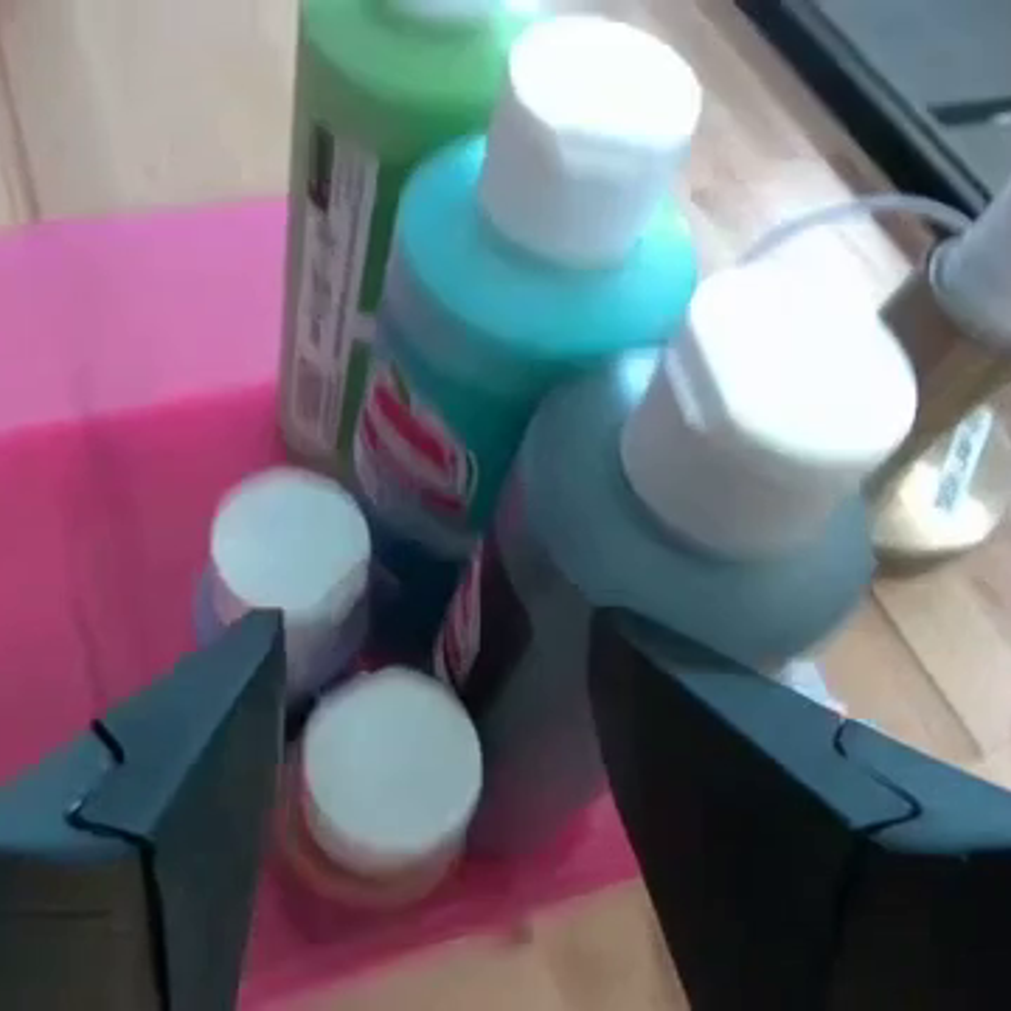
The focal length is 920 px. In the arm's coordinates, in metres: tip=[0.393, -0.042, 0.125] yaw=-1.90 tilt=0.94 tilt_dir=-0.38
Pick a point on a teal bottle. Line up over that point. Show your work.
Teal bottle: pixel (476, 310)
Going straight down, the gripper lands at: (426, 745)
Gap right in the image ≈ 0.004 m
Gap up in the image ≈ 0.055 m
Image right, in the arm's axes = (cos(yaw), sin(yaw)) = (cos(-1.90), sin(-1.90)) = (-0.323, -0.946)
Image up, in the arm's axes = (-sin(yaw), cos(yaw)) = (0.946, -0.323)
Move = gap right · image right + gap up · image up = 0.004 · (-0.323, -0.946) + 0.055 · (0.946, -0.323) = (0.051, -0.022) m
Target = tip + move = (0.393, -0.042) + (0.051, -0.022) = (0.444, -0.064) m
Distance to move = √(0.051² + (-0.022)²) = 0.056 m
Lined up before moving (within 0.02 m)? 0.056 ≥ 0.02, so no
